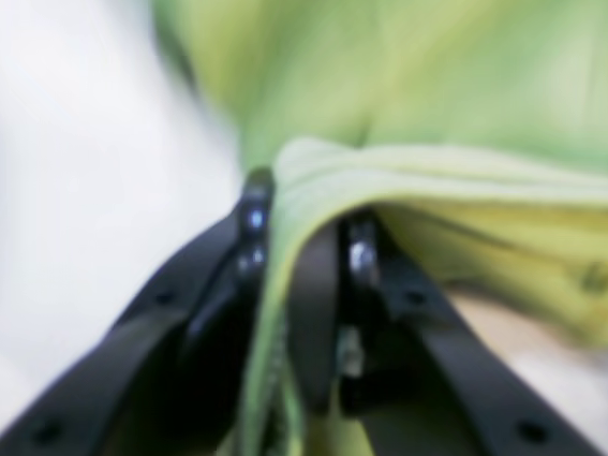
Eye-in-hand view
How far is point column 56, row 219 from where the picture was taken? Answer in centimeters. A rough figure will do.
24
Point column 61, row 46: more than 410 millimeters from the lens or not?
Nope
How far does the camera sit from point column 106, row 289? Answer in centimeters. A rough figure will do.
23
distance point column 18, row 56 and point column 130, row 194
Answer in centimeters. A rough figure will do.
7
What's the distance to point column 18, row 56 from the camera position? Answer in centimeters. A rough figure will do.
23
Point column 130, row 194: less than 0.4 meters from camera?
Yep
